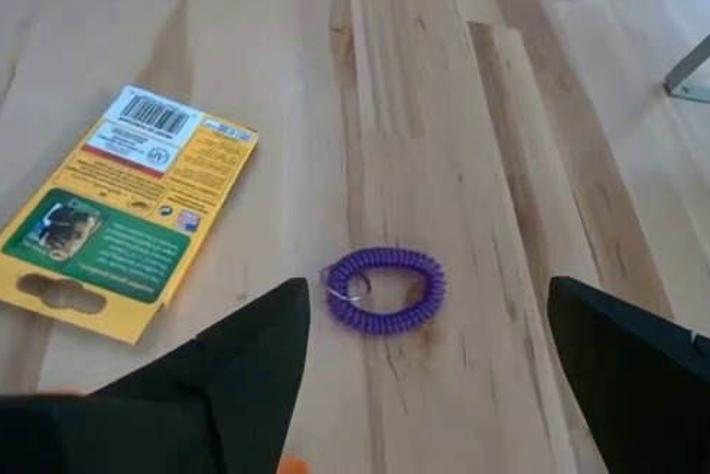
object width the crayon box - 3 in
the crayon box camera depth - 8 in
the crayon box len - 4 in
